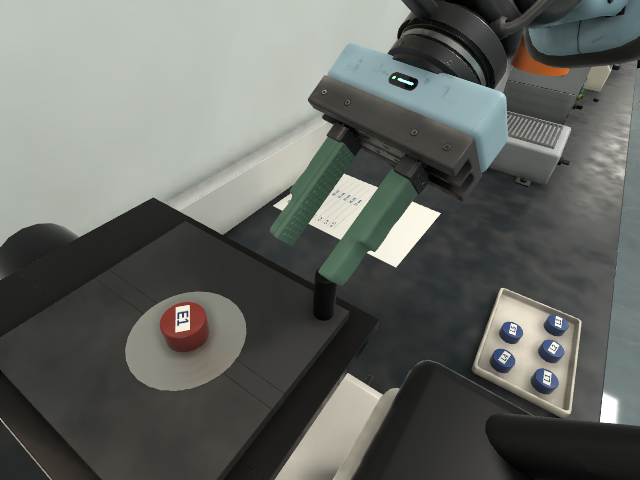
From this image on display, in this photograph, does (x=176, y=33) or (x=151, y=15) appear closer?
(x=151, y=15)

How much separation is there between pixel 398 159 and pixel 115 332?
223mm

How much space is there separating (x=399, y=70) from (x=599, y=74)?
5.403 feet

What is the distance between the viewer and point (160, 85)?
0.532 metres

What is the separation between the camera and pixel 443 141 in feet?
0.646

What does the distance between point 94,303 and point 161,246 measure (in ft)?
0.231

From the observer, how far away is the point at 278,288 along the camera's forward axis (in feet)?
0.980

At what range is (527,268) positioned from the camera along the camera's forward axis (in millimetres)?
703

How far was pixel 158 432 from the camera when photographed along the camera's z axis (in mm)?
214

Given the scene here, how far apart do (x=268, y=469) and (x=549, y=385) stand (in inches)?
17.61

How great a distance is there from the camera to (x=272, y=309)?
283 millimetres

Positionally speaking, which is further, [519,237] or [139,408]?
[519,237]

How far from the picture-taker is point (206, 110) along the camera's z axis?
619 millimetres

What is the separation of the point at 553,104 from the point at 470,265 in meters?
0.765

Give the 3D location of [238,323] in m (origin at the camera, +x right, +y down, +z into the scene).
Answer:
(-0.058, 0.060, 0.272)

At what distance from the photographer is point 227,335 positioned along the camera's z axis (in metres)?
0.264

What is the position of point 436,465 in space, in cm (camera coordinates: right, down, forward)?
(5.1, 9.8, 16.5)

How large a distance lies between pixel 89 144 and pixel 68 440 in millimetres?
392

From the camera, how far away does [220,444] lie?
8.30 inches

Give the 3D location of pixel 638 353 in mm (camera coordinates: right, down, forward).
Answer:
(1298, 463, 1543)

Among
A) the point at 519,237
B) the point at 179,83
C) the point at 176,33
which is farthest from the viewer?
the point at 519,237

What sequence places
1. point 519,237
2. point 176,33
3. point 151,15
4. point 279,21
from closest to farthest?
point 151,15, point 176,33, point 279,21, point 519,237

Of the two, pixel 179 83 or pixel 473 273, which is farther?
pixel 473 273
